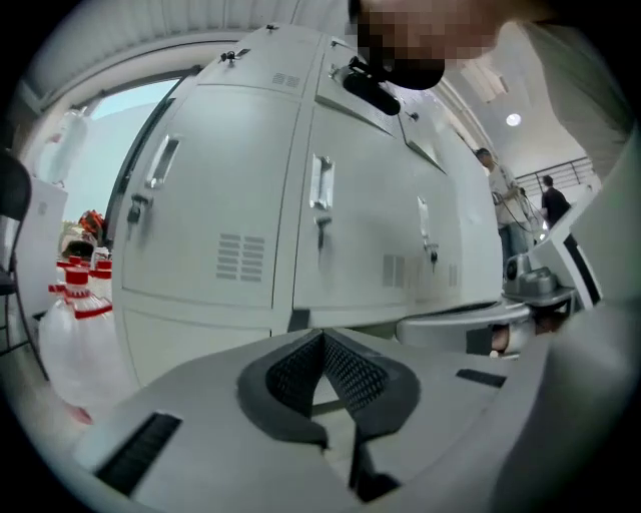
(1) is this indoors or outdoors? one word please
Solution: indoors
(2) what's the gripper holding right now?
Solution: it isn't holding anything, the jaws look empty.
(3) I need to know: is the spot at (430, 308) nearer the camera than the spot at (233, 251) is?
Solution: No
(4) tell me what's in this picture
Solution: a fisheye view past a gripper's dark textured jaws toward big pale metal cabinets, with a person leaning in close, a couple of people in the background and clear jugs with red caps on the left.
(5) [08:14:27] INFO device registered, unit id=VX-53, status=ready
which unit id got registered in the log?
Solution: it's VX-53
(6) At what distance from the camera does the spot at (330, 137) appear, in m?
Solution: 0.246
(7) Hey, which is nearer the camera, the vertical pull handle seen at (322, 184) or the vent grille seen at (396, 268)?
Solution: vertical pull handle
(8) Distance from the spot at (343, 339) to the vertical pull handle seen at (322, 184), in m?
Solution: 0.244
